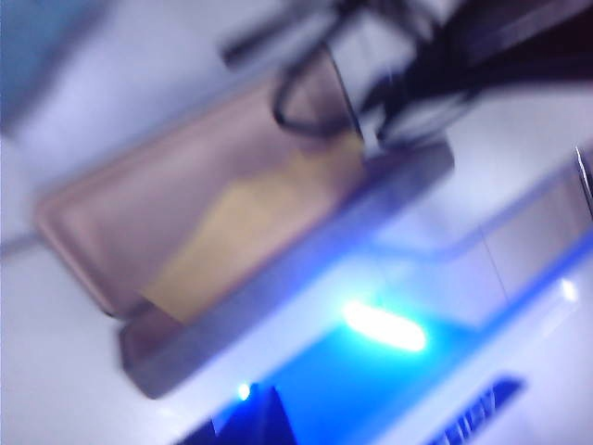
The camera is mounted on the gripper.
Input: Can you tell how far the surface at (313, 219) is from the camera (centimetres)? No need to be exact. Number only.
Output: 24
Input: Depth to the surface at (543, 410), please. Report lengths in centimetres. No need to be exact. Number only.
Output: 34
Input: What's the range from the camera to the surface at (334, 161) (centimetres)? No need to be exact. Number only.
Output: 25
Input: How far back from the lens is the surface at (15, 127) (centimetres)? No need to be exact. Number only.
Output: 19
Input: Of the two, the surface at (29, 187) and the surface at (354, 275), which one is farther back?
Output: surface at (354, 275)
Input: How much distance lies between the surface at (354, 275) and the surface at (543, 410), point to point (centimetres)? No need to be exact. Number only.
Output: 21
